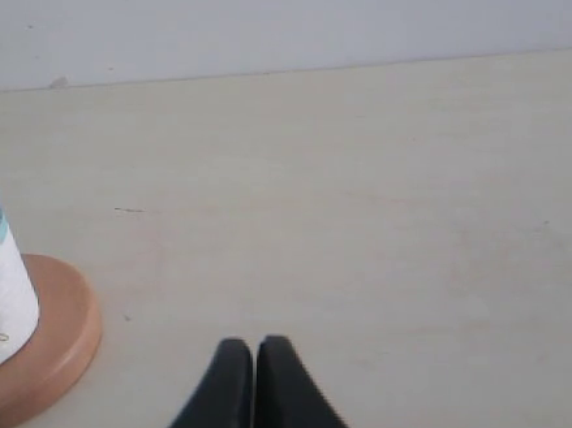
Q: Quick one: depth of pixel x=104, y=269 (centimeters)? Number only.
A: 41.7
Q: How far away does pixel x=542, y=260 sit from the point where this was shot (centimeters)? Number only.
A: 39.8
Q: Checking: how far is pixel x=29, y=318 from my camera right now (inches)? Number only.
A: 13.3
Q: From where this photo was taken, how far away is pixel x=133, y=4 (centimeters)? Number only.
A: 61.9
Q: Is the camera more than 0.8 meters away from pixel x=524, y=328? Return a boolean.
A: False
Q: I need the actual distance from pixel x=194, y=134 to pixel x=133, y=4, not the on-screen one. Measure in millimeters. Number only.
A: 158
